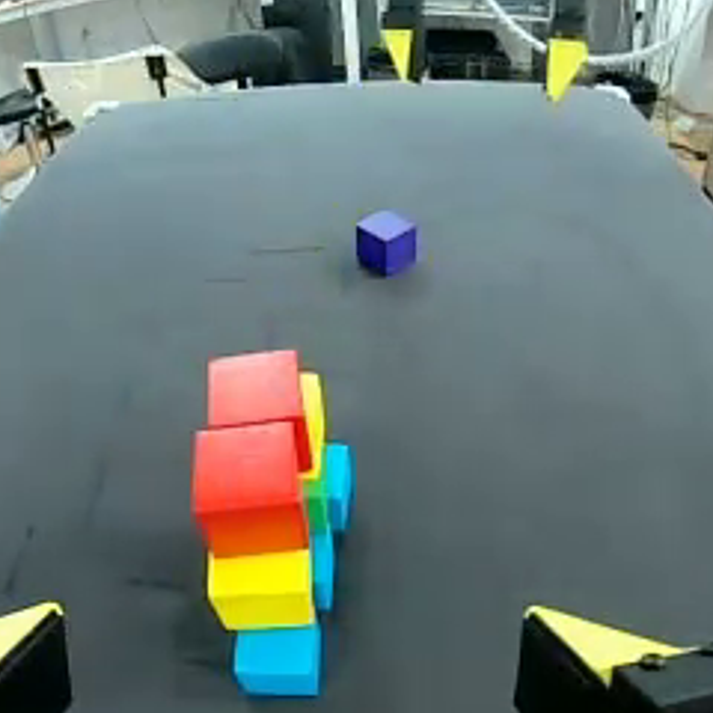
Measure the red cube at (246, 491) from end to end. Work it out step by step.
Actual size: about 3.8 cm
Opposite edges: (239, 428), (254, 552)
Size in the image = sqrt((254 - 239)^2 + (552 - 428)^2) = 125 px
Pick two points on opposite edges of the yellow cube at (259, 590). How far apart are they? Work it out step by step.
Actual size: about 3.1 cm
Opposite edges: (209, 595), (309, 586)
Size in the image = sqrt((309 - 209)^2 + (595 - 586)^2) = 100 px
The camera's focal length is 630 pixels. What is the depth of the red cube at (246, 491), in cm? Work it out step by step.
Distance from the camera = focal length * actual size / size in the image = 630 * 3.8 / 125 = 19.2 cm
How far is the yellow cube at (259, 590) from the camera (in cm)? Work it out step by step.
Distance from the camera = focal length * actual size / size in the image = 630 * 3.1 / 100 = 19.5 cm
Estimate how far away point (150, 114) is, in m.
0.717
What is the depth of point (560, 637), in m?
0.088
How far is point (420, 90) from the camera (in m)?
0.678
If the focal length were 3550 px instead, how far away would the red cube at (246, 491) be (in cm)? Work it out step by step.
Distance from the camera = focal length * actual size / size in the image = 3550 * 3.8 / 125 = 107.9 cm
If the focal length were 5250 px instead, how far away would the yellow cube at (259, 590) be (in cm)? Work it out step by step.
Distance from the camera = focal length * actual size / size in the image = 5250 * 3.1 / 100 = 162.8 cm
